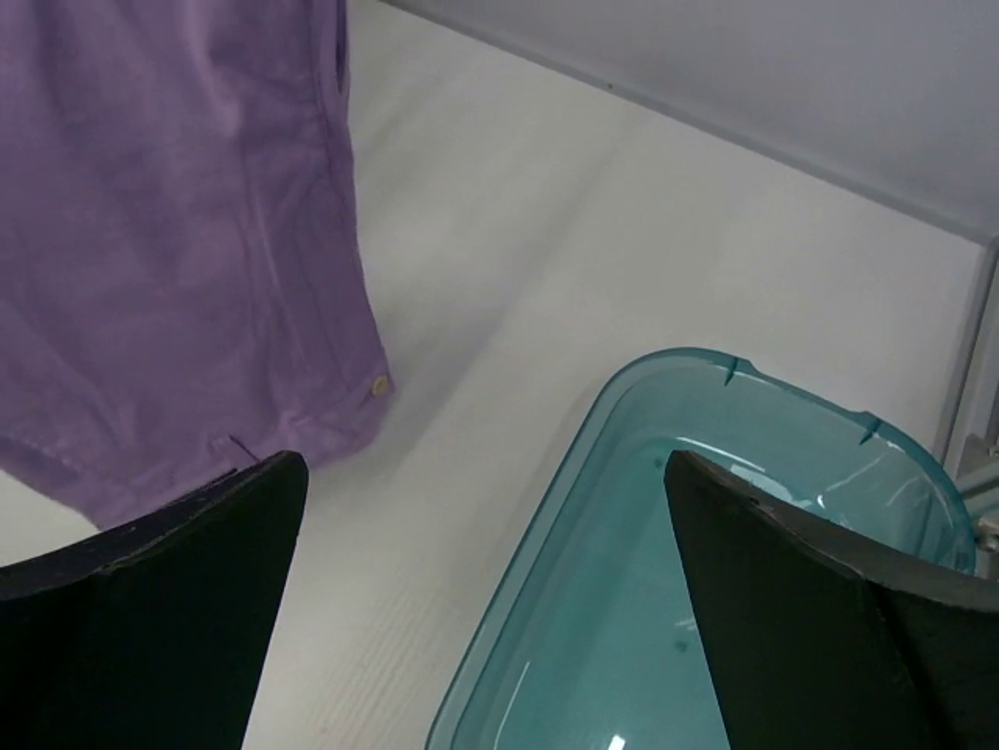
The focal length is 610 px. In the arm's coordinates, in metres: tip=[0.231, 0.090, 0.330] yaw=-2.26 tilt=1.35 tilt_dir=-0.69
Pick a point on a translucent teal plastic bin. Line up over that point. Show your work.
Translucent teal plastic bin: pixel (584, 660)
Going straight down, the gripper lands at: (492, 600)
Offset right in the image ≈ 0.063 m
Offset up in the image ≈ -0.030 m
Image right, in the arm's axes = (cos(yaw), sin(yaw)) = (cos(-2.26), sin(-2.26)) = (-0.636, -0.772)
Image up, in the arm's axes = (-sin(yaw), cos(yaw)) = (0.772, -0.636)
Move = offset right · image right + offset up · image up = 0.063 · (-0.636, -0.772) + (-0.030) · (0.772, -0.636) = (-0.063, -0.030) m
Goal = tip + move = (0.231, 0.090) + (-0.063, -0.030) = (0.168, 0.060) m
Length of the move = √((-0.063)² + (-0.030)²) = 0.070 m
Lined up already (within 0.02 m)? 0.070 ≥ 0.02, so no
